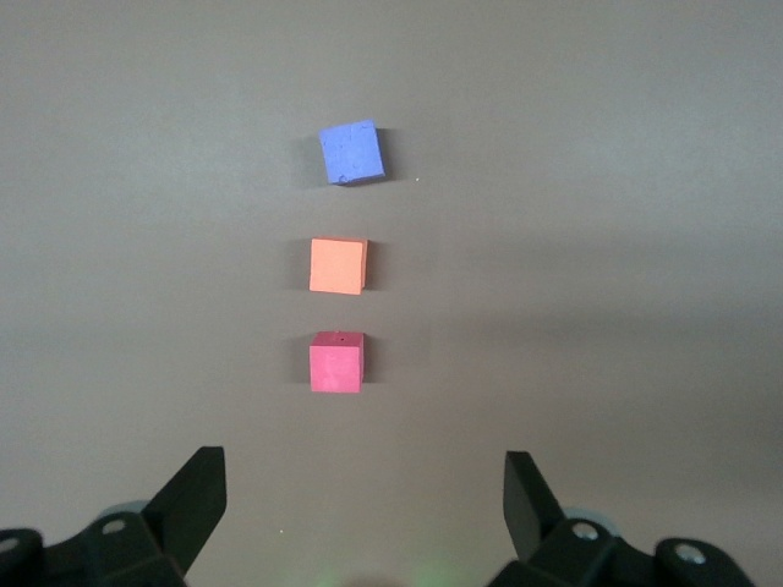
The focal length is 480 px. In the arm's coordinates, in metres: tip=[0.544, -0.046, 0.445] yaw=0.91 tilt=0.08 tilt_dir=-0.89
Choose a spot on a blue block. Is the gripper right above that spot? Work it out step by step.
Blue block: at (351, 152)
Going straight down, the gripper lands at: (393, 289)
Error right in the image ≈ -0.040 m
Error up in the image ≈ 0.163 m
Image right, in the arm's axes = (cos(yaw), sin(yaw)) = (cos(0.91), sin(0.91)) = (0.614, 0.790)
Image up, in the arm's axes = (-sin(yaw), cos(yaw)) = (-0.790, 0.614)
Move = error right × image right + error up × image up = -0.040 × (0.614, 0.790) + 0.163 × (-0.790, 0.614) = (-0.153, 0.068) m
Target = tip + move = (0.544, -0.046) + (-0.153, 0.068) = (0.391, 0.022) m
Length of the move = √((-0.153)² + 0.068²) = 0.167 m
Lined up (within 0.02 m)? 0.167 ≥ 0.02, so no
